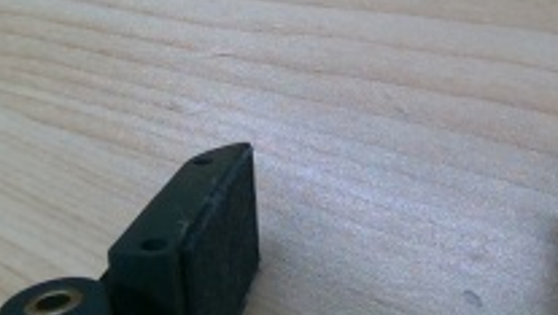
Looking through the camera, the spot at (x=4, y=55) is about 14 cm away.
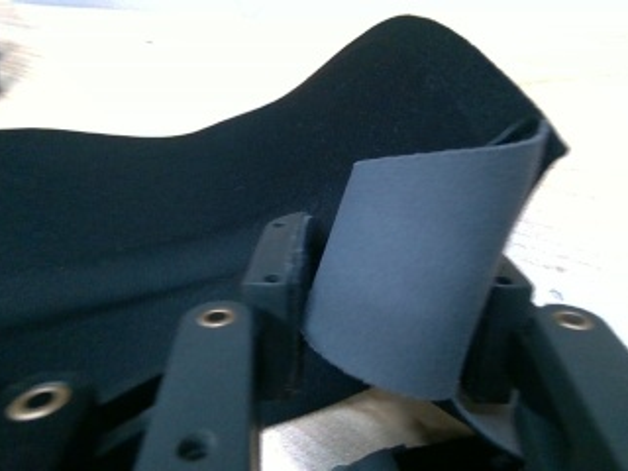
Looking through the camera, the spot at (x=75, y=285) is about 15 cm away.
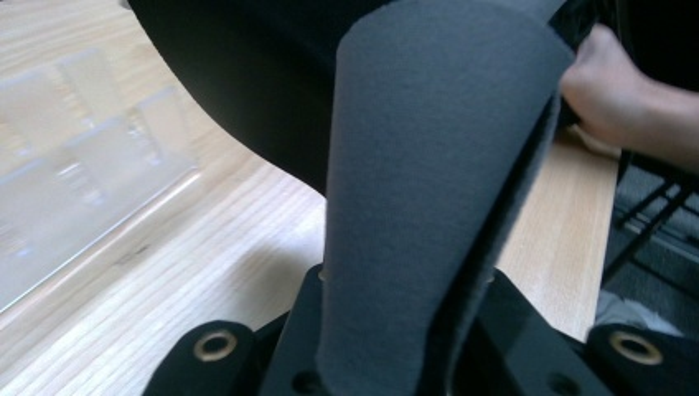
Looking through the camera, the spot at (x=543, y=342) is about 6 cm away.
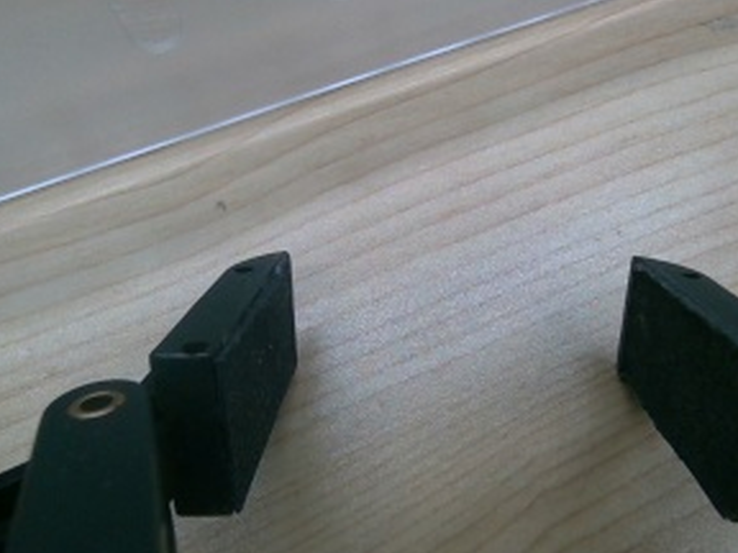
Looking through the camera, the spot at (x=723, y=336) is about 8 cm away.
